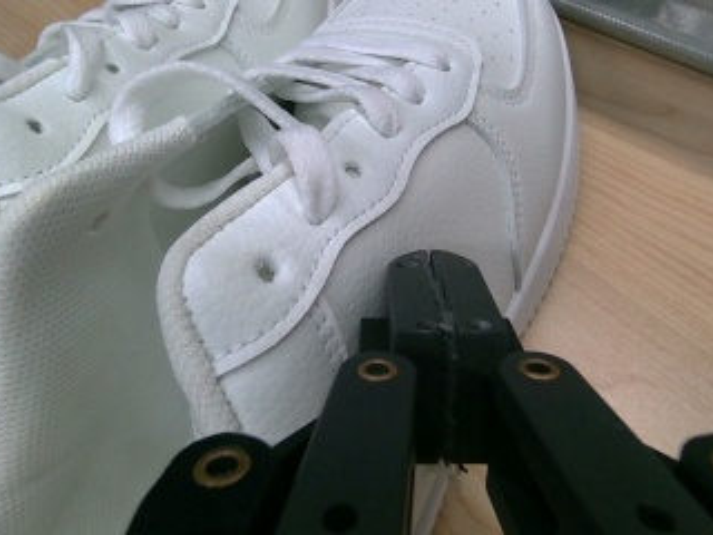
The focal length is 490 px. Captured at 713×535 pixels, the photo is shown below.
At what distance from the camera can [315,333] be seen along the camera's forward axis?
9.1 centimetres

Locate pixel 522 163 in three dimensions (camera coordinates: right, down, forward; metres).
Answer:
(0.050, -0.031, 0.144)

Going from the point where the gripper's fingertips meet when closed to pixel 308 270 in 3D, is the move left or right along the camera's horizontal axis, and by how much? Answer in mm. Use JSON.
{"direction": "left", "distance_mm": 25}

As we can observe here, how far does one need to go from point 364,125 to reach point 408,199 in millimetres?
21

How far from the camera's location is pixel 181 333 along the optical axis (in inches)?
3.34

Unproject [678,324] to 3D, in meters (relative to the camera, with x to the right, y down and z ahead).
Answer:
(0.103, 0.018, 0.147)

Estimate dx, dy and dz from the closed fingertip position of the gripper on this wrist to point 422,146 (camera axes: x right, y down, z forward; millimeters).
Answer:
(0, -36, 6)

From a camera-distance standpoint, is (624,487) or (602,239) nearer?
(624,487)

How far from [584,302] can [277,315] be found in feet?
0.378

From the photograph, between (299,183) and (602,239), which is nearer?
(299,183)

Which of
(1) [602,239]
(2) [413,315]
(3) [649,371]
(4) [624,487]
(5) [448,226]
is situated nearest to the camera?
(4) [624,487]

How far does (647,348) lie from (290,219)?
4.82 inches

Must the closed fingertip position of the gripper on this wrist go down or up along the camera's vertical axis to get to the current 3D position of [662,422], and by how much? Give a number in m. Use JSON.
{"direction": "down", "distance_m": 0.040}

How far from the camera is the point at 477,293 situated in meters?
0.089

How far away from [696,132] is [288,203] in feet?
0.544

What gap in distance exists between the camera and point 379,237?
0.103m

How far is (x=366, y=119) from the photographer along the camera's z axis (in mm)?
116

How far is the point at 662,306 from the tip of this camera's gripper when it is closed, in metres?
0.093

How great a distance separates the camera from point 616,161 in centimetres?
17.7

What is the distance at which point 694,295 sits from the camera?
15.0cm

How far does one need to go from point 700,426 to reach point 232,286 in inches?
5.43

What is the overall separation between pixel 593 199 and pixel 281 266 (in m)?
0.133

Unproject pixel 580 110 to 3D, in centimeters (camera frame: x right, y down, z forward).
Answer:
(9.1, -6.4, 19.1)

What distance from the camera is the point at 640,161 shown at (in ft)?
0.573

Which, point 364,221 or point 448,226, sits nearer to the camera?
point 364,221

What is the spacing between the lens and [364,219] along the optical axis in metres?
0.100

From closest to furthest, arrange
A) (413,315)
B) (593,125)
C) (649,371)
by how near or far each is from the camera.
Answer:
(413,315) < (649,371) < (593,125)
